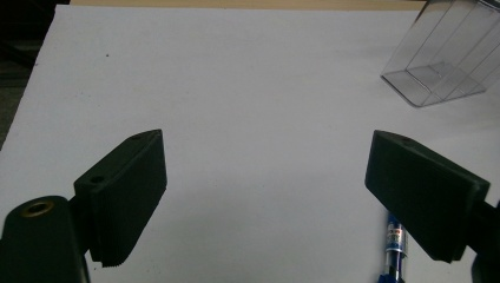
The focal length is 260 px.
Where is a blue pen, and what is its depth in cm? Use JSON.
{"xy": [396, 250], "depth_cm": 15.7}
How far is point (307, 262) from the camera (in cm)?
15.4
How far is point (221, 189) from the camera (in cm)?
17.8
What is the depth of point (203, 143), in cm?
20.1
